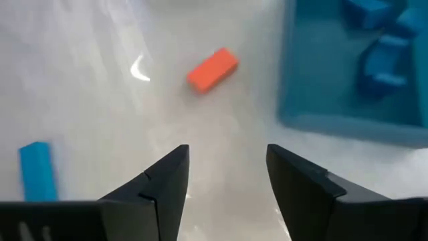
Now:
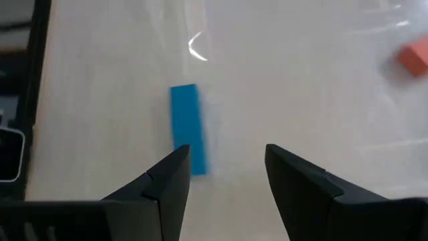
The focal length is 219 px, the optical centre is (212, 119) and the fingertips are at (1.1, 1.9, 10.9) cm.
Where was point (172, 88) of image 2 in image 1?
[21, 149]
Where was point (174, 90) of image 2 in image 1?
[22, 151]
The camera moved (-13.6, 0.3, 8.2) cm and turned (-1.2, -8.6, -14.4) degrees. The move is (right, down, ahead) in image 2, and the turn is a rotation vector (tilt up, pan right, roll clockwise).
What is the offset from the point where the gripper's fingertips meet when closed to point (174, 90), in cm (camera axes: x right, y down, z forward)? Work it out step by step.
Same point in image 1: (22, 151)
Lens distortion: small
Corrected for the turn = (22, 151) rotated by (1.2, 8.6, 14.4) degrees = (72, 104)
Parallax in x = 72 - 174 = -102 px
Pixels from centre = 72 - 212 = -140 px
Depth = (focal length · move right - pixels from centre · move ahead) / parallax = (219 · (-13.6) - (-140) · 8.2) / (-102) = (-2978.4 - (-1148)) / (-102) = -1830.4 / (-102) = 17.9 cm
Right of the camera = (x - centre x) · depth / focal length = (174 - 212) · 17.9 / 219 = -3.1 cm
Down from the camera = (y - centre y) · depth / focal length = (90 - 119) · 17.9 / 219 = -2.4 cm
Offset = (right, down, depth) - fingertips = (-3.1, -2.4, 17.9) - (1.1, 1.9, 10.9) = (-4.2, -4.3, 7.0) cm
Is that point where the fingertips would close? no
